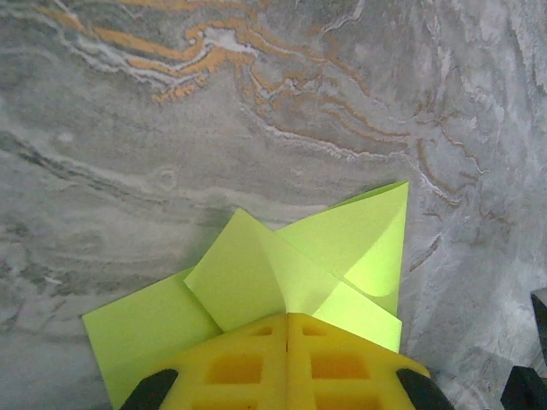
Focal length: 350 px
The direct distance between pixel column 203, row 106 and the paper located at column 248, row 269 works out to 3.7 cm.
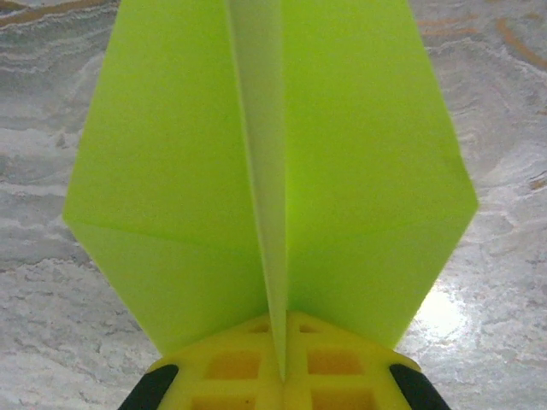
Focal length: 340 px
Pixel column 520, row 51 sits 9.6 cm from the camera.
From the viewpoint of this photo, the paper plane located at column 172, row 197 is 8.0 cm away.
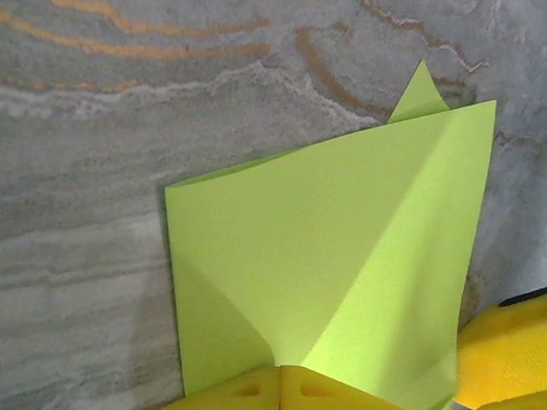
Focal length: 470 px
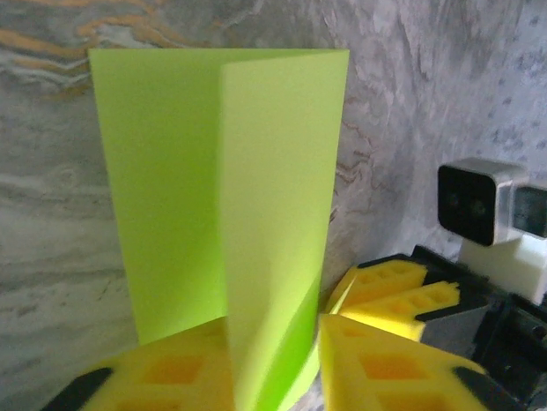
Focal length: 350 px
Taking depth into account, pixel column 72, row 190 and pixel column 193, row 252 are 3.3 cm apart.
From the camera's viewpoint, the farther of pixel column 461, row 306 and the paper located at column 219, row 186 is pixel column 461, row 306.
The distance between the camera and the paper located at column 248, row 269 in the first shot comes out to 7.9 cm.
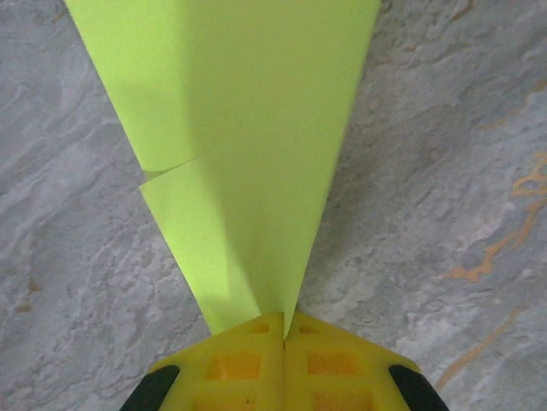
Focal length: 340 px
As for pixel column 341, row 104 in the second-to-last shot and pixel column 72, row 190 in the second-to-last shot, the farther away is pixel column 341, row 104 in the second-to-last shot.
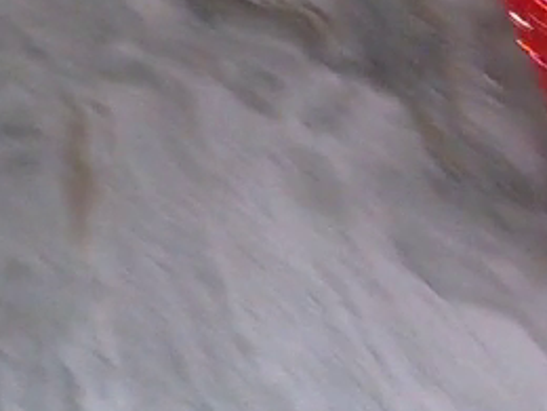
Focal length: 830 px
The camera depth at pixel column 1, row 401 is 24.9 cm.
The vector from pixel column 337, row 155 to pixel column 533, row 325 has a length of 7.8 cm.
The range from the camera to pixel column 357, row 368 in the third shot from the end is 6.4 cm.
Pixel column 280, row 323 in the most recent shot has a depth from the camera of 24.5 cm.
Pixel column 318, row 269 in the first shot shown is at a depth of 9.6 cm.
